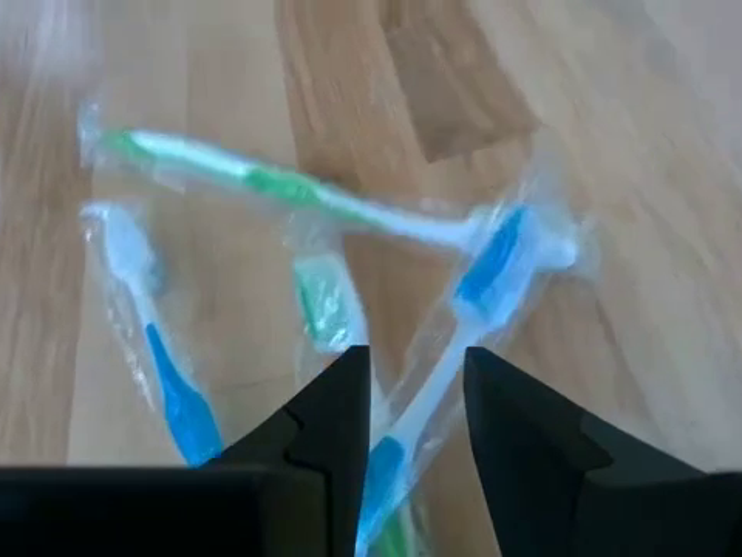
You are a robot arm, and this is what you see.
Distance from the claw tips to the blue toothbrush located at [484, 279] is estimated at 4.6 cm.
